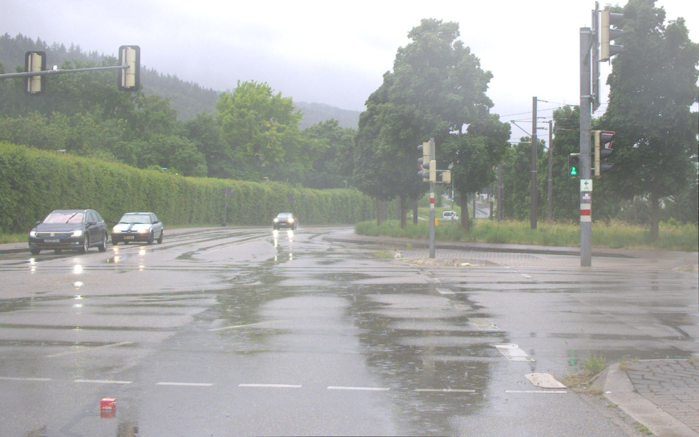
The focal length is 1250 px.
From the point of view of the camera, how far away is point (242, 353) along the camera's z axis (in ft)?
40.5

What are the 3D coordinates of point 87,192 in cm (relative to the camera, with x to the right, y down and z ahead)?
(-1305, -109, 6264)

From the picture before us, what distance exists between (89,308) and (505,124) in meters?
37.2

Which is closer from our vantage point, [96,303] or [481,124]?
[96,303]

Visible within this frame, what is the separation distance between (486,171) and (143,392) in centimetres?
4516

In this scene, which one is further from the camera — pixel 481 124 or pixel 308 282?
pixel 481 124

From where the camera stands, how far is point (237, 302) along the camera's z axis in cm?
1898

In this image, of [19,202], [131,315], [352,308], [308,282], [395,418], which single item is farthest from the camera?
[19,202]

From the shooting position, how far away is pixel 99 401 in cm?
933

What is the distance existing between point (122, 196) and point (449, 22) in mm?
25333

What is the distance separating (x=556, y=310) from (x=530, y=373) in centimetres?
678

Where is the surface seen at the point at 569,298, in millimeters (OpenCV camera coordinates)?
(3565, 1349, 20017)

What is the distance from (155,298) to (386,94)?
151ft

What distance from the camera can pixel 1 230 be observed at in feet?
170

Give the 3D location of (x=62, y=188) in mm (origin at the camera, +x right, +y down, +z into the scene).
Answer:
(-13129, -1195, 57559)

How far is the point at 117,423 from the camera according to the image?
885 centimetres

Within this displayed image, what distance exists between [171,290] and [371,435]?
13.4 meters

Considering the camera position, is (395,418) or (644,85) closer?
(395,418)

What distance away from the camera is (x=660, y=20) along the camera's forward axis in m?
44.5

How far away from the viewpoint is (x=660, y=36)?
4509 cm

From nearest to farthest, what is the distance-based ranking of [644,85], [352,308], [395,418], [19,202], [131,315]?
[395,418] → [131,315] → [352,308] → [644,85] → [19,202]

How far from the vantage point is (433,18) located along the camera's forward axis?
54.5 m

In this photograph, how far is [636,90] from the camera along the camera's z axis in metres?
46.0
